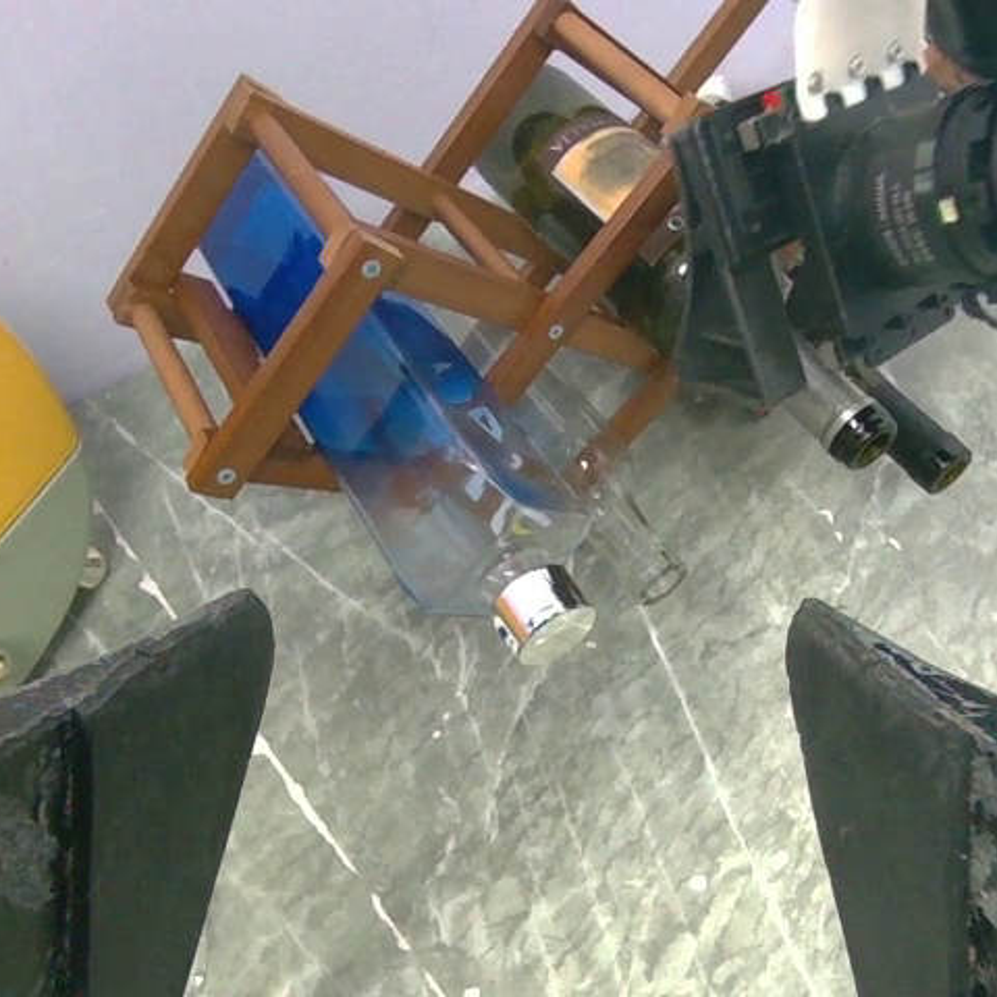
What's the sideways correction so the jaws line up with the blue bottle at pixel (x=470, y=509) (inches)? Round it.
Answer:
left 1
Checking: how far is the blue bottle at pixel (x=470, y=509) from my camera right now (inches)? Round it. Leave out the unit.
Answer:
13
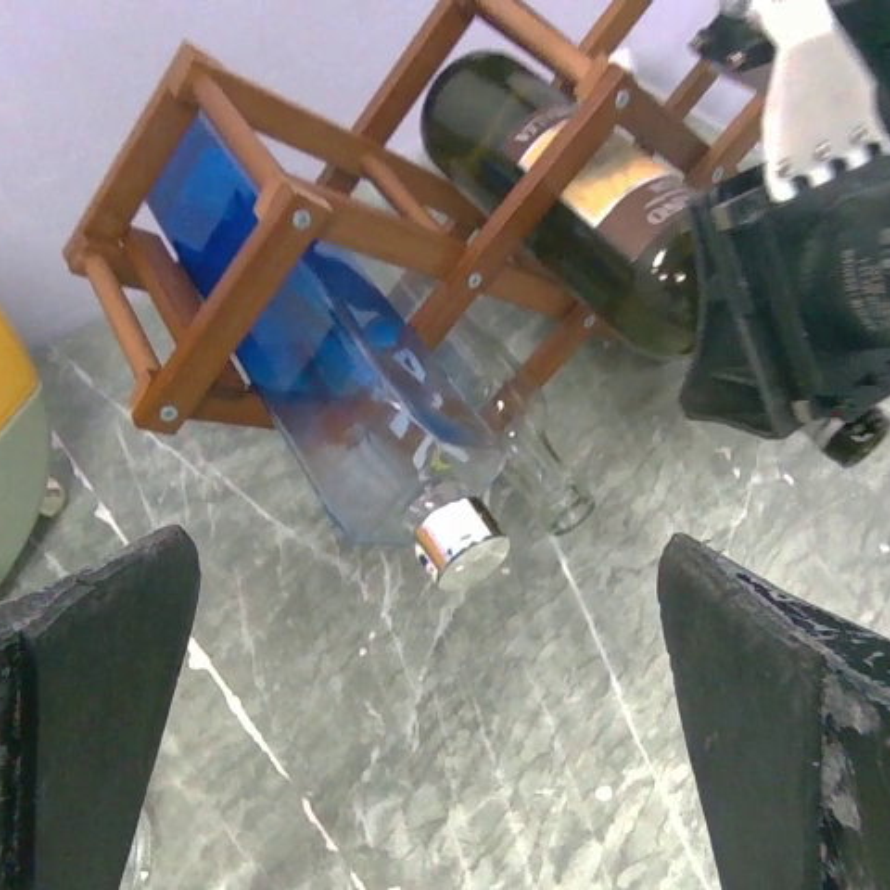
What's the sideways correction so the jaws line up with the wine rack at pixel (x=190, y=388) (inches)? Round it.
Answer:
left 4
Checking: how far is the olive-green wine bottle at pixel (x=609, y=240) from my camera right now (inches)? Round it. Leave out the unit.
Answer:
14
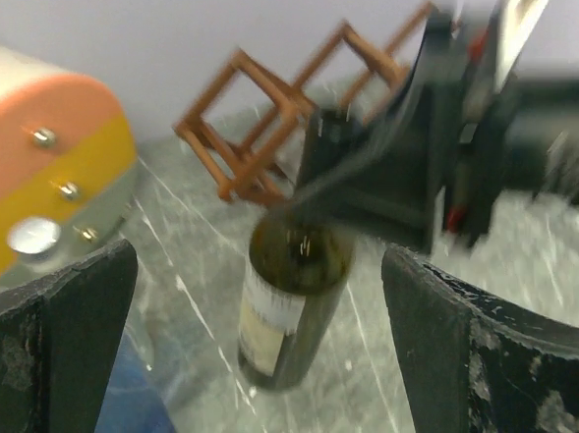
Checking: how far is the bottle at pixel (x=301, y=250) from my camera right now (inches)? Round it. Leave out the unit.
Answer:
11
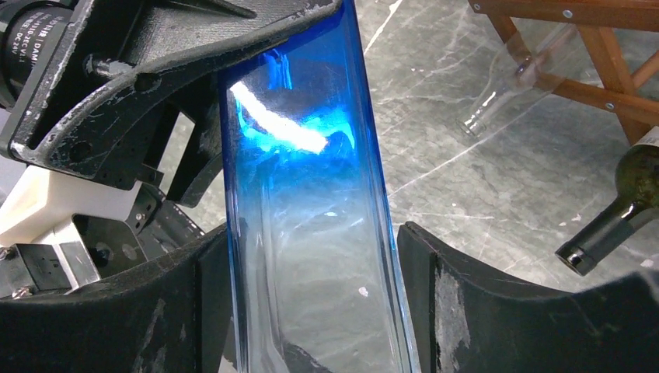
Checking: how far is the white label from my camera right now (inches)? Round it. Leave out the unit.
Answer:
12
